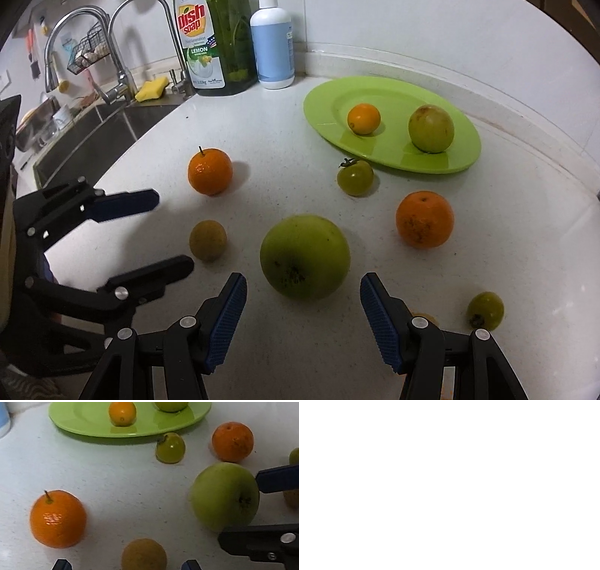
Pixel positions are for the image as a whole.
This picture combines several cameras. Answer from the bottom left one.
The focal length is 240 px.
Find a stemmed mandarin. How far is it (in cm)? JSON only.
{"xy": [58, 518], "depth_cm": 14.9}
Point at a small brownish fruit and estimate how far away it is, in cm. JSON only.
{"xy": [143, 561], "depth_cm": 13.3}
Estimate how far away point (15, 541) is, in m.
0.176
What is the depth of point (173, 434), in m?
0.217
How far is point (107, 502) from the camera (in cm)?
19.7
